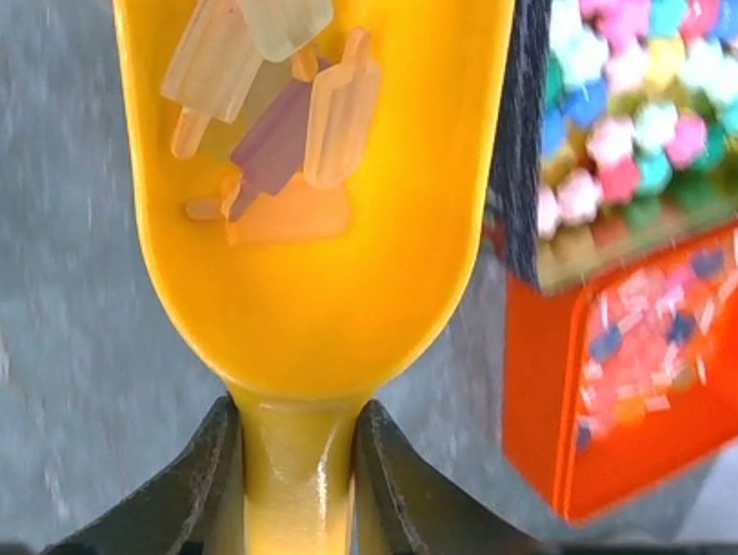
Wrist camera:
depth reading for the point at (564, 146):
33.9 cm
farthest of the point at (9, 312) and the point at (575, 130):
the point at (575, 130)
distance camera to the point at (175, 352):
30.7 cm
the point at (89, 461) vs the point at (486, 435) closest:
the point at (89, 461)
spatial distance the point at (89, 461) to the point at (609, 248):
26.2 cm
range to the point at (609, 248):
34.3 cm
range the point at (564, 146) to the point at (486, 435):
19.1 cm
